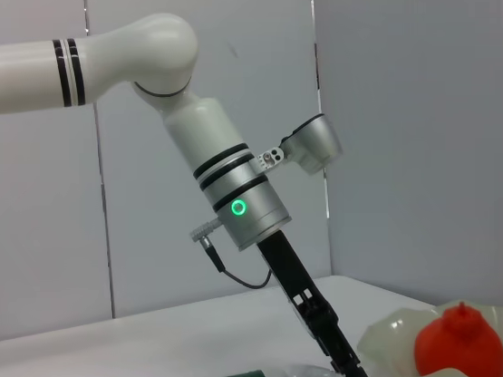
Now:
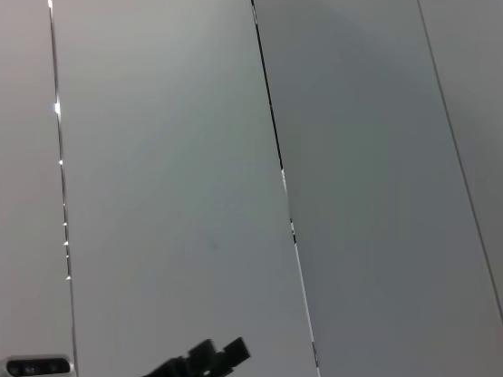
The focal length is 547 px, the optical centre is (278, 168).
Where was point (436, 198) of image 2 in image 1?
[470, 19]
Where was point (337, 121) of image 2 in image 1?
out of view
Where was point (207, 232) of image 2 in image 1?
[228, 39]
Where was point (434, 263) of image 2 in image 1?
[455, 86]
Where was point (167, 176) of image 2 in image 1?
out of view
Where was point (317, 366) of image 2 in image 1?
[324, 177]
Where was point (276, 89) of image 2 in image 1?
out of view
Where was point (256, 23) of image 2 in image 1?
out of view
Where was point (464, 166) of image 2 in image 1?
out of view
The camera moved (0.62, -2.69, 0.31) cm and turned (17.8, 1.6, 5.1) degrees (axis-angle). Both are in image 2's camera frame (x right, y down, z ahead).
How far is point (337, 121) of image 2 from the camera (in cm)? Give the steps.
Same point in image 1: out of view, so can't triangulate
Depth ≈ 94.5 cm
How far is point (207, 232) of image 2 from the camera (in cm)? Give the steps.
Same point in image 1: (228, 39)
Lens distortion: small
With the camera's turn undone = (228, 39) rotated by (-17.8, -1.6, -5.1) degrees = (210, 217)
Shift in y = 217 - 232 = -15 px
Pixels from centre = 217 - 168 = 49 px
Depth = (focal length · move down - pixels from centre · move ahead) / shift = (547 · (-2.69) - 49 · 0.31) / (-15) = (-1471.43 - 15.19) / (-15) = -1486.62 / (-15) = 99.1 cm
